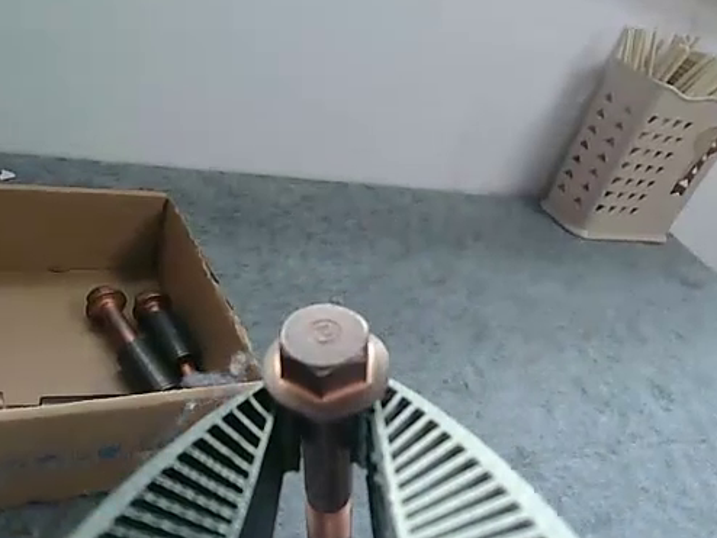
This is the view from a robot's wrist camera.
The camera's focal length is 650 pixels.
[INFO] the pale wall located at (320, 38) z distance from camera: 48 cm
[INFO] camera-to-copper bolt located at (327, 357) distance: 11 cm
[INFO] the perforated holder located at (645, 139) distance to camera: 60 cm
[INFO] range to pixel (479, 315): 47 cm
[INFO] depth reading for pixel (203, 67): 46 cm
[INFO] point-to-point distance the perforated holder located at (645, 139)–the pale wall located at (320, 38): 31 cm
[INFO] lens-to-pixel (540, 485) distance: 34 cm
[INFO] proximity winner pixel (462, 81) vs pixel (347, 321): pixel (347, 321)
